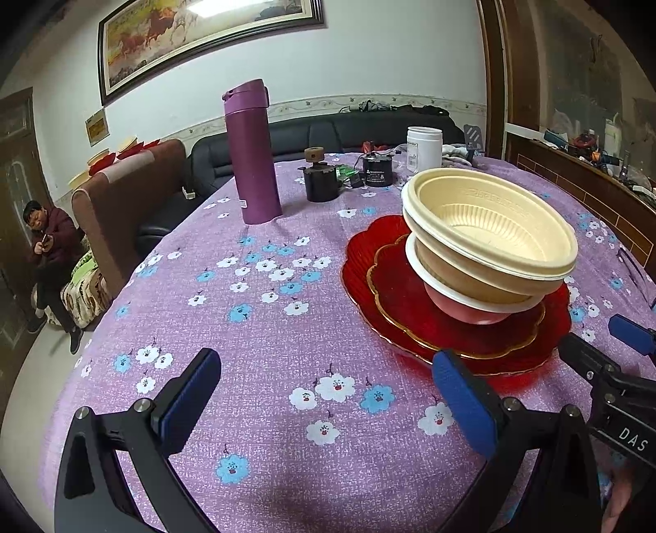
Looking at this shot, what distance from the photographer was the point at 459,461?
105mm

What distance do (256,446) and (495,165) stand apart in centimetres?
81.9

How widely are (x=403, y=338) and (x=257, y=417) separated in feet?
0.360

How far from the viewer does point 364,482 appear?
0.106 metres

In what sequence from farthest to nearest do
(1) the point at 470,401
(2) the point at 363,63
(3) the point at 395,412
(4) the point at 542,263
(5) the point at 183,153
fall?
(5) the point at 183,153
(2) the point at 363,63
(3) the point at 395,412
(4) the point at 542,263
(1) the point at 470,401

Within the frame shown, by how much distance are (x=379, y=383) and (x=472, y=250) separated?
10.7 centimetres

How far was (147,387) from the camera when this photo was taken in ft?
0.524

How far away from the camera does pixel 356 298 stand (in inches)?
6.71

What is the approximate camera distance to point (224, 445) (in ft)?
0.418

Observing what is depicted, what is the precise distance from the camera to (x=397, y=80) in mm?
1305

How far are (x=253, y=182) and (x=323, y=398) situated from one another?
0.307 m

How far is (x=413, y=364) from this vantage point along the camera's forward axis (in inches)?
6.68

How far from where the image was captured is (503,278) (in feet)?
0.374

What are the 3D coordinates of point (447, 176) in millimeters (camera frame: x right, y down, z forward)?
(111, -91, 200)

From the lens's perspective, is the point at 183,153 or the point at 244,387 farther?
the point at 183,153

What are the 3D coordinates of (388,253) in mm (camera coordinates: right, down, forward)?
(59, -22, 235)

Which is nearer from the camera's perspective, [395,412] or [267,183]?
[395,412]

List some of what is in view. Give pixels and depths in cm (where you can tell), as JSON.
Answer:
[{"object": "black holder", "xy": [322, 182], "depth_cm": 40.7}, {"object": "white jar", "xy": [424, 149], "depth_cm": 48.0}, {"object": "black box", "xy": [377, 172], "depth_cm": 45.1}, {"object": "seated person", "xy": [45, 254]}, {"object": "pink bowl", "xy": [471, 311]}, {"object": "tall purple flask", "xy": [252, 151], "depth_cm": 31.9}]
